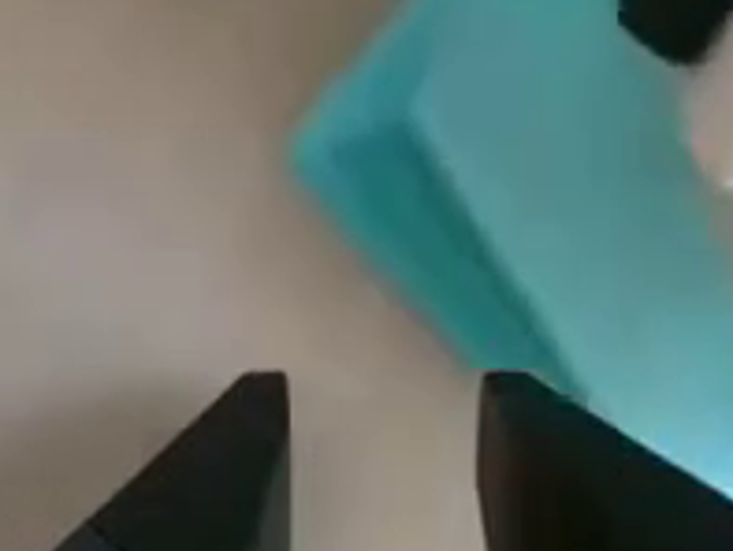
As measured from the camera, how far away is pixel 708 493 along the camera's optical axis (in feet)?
0.270

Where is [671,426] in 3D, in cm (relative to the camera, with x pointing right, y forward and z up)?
(3.3, 13.6, -1.6)

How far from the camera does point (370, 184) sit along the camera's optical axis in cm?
12.3

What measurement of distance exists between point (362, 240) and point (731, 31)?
4.4cm

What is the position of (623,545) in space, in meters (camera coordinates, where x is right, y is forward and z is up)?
(0.015, 0.076, -0.016)

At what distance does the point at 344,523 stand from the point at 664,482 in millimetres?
48

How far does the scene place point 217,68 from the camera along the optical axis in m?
0.119

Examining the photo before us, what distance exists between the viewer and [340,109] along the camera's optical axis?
125 mm

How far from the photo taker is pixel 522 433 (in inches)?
3.69

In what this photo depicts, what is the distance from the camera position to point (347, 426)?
0.126m

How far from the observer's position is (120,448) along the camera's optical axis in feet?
0.361

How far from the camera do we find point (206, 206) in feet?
0.384

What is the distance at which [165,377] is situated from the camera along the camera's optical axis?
0.113m

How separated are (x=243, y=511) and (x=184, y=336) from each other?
0.133ft

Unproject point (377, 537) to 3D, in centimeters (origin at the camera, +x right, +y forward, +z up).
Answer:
(0.1, 12.7, -2.7)

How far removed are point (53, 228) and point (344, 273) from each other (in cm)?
3.3

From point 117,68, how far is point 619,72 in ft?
0.198
